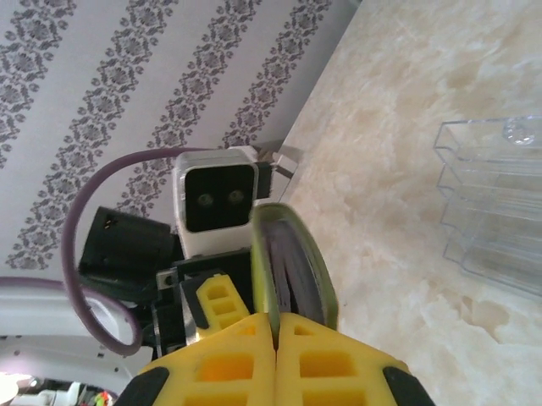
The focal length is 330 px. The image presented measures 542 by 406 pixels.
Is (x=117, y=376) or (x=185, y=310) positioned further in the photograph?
(x=117, y=376)

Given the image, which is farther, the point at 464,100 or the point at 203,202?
the point at 464,100

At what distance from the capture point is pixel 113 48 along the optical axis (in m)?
0.603

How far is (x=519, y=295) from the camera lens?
0.263 meters

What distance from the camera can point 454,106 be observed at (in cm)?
38.7

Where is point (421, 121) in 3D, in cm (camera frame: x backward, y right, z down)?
(-41.9, 19.0, -10.8)

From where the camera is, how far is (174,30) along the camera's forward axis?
63.0 cm

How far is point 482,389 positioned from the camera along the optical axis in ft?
0.847

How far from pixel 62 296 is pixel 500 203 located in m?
0.406

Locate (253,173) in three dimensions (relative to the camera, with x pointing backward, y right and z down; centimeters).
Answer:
(-19.2, -1.0, -1.9)

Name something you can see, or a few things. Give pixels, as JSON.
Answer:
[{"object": "clear plastic tray", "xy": [491, 203]}]

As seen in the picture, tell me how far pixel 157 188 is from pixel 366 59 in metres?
0.483

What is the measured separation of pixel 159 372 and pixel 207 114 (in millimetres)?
689

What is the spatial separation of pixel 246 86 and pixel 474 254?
1.848 feet

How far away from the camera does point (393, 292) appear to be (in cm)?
35.6

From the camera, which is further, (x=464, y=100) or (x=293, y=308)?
(x=464, y=100)

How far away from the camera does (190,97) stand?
0.679 metres

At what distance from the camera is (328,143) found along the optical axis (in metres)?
0.573
